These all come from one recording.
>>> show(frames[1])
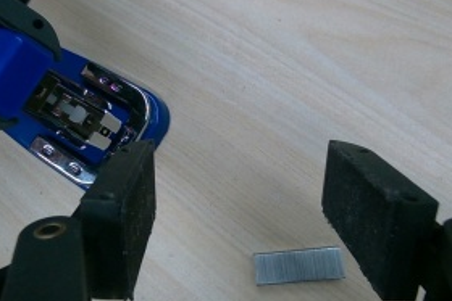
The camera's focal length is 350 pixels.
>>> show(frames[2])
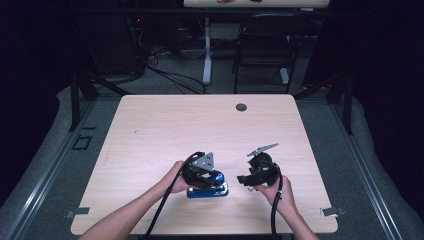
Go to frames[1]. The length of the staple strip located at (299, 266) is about 1.4 inches.
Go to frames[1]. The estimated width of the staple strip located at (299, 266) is 0.5 inches.
